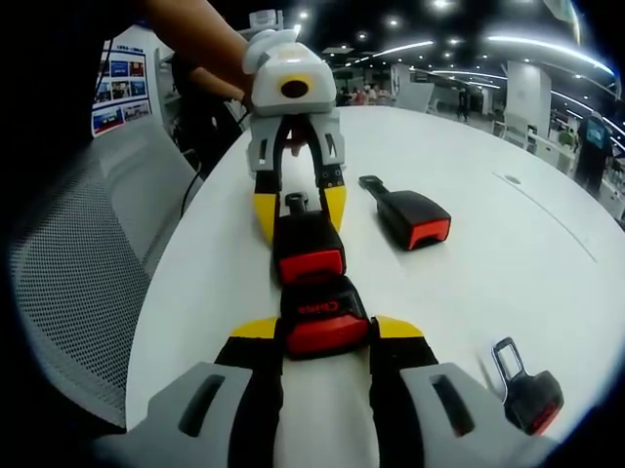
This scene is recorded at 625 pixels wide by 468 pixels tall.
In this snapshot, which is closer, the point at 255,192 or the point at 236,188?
the point at 255,192

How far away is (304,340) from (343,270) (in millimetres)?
63

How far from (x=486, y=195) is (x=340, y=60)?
5873 mm

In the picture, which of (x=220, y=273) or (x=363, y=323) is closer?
(x=363, y=323)

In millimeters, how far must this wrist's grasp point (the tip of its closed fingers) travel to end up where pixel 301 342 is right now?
29

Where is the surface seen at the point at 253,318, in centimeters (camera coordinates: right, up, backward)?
(-4.8, -6.4, -13.6)

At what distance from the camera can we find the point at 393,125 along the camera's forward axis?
0.672m

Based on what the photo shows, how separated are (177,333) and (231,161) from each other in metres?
0.460

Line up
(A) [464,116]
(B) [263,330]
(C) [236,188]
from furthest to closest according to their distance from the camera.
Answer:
(A) [464,116] > (C) [236,188] > (B) [263,330]

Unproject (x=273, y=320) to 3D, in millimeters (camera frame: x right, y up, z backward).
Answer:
(-24, -47, -101)

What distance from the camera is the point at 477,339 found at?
97mm

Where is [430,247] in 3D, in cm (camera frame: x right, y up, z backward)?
(10.6, -1.5, -17.7)

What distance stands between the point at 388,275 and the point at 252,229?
0.505 ft

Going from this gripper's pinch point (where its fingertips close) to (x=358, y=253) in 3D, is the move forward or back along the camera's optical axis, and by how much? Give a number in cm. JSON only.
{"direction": "forward", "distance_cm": 5.7}

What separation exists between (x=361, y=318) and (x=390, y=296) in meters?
0.047

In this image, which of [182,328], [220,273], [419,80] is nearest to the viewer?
[182,328]

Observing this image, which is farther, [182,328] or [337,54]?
[337,54]

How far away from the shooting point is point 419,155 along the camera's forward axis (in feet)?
1.295

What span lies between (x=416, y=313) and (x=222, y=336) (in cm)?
14.0

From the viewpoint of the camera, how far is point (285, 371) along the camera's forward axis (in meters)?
0.103

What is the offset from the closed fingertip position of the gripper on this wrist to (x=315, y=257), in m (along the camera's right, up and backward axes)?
(-0.006, 0.044, -0.016)

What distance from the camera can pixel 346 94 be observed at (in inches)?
156.00

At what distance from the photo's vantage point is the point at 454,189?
26.8 cm

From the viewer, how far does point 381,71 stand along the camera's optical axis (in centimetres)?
400.9

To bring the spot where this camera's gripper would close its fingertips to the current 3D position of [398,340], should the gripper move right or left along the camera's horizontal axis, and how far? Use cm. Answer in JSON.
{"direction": "right", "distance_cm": 3.2}

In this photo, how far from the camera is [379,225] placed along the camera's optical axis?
212mm

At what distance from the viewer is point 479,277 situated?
0.139 metres
